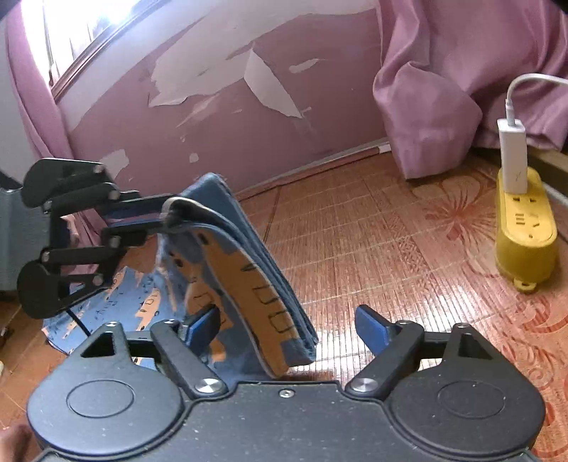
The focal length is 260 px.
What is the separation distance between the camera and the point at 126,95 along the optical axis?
1.803ft

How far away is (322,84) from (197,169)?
374 mm

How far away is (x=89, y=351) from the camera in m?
0.069

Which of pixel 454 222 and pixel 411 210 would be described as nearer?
pixel 454 222

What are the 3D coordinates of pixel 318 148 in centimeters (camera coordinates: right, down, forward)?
(7.8, -23.0, 58.5)

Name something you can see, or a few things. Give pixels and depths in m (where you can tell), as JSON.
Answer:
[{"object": "pink curtain", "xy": [443, 106], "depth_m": 0.281}, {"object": "yellow power strip", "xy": [525, 242]}, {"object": "reddish patterned floor mat", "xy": [373, 248], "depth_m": 0.250}, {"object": "white charger plug", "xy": [512, 160]}]

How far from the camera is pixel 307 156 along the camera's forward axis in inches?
23.54

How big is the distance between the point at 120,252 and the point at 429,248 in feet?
0.789

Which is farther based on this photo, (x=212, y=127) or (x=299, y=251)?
(x=212, y=127)

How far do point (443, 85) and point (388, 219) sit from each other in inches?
8.82

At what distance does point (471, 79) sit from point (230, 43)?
51.2cm

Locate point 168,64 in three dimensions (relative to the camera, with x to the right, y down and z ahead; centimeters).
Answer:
(-29.8, -46.6, 50.7)

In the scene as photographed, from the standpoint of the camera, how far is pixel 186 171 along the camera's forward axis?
64.4 centimetres

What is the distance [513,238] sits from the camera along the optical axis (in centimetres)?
13.6

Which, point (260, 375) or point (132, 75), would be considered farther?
point (132, 75)

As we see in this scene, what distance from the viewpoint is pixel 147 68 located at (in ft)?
1.679

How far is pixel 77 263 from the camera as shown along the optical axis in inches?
4.61

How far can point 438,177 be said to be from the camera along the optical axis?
0.317 m
